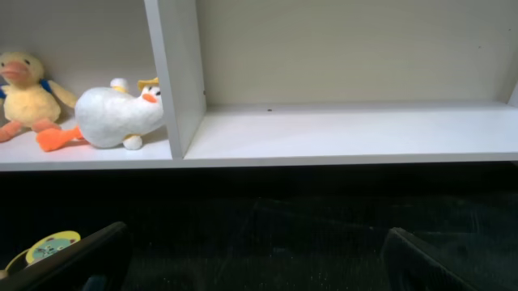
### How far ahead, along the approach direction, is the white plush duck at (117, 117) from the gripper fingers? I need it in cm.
roughly 22.3 centimeters

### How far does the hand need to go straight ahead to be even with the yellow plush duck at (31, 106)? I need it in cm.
roughly 28.5 centimeters

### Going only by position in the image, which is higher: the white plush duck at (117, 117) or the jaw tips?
the white plush duck at (117, 117)

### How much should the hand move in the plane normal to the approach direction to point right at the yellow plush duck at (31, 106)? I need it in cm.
33.4 centimeters to the left, then 5.4 centimeters down

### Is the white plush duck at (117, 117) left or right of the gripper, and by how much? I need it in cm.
17.4 centimeters to the left

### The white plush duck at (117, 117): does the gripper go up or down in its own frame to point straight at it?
down

